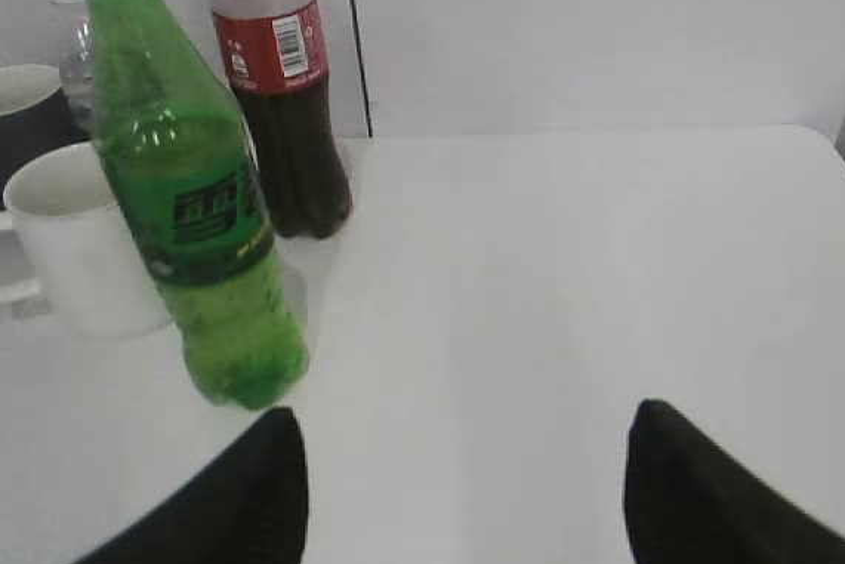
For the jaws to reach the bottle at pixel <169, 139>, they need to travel 11.4 cm left, 1.5 cm up and 19.1 cm forward.
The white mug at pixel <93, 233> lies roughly 33.5 cm from the fingertips.
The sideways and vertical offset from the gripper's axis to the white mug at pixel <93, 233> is 19.1 cm left and 4.9 cm down.
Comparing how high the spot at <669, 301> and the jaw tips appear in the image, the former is higher.
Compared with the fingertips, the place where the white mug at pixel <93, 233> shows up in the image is higher.
